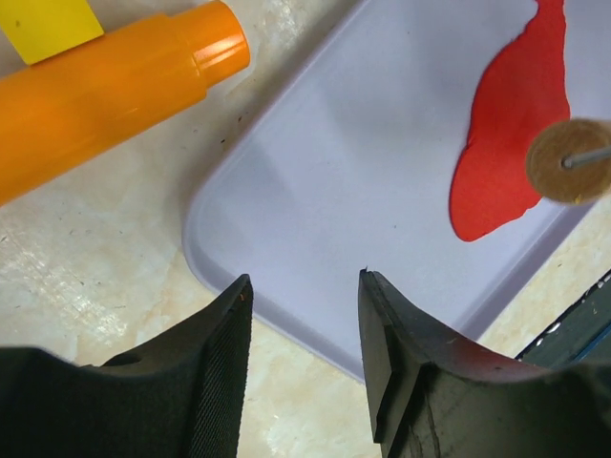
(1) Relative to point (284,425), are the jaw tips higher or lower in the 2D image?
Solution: higher
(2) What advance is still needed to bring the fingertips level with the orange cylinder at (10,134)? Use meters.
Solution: 0.017 meters
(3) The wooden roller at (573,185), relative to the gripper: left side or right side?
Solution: right
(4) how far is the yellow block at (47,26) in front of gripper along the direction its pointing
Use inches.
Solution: 1.5 inches
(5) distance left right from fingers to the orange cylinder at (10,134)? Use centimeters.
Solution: left: 8.8 centimeters
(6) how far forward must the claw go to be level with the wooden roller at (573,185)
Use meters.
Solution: 0.021 meters
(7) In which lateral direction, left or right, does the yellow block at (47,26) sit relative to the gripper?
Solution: left
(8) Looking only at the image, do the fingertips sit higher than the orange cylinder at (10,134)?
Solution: no
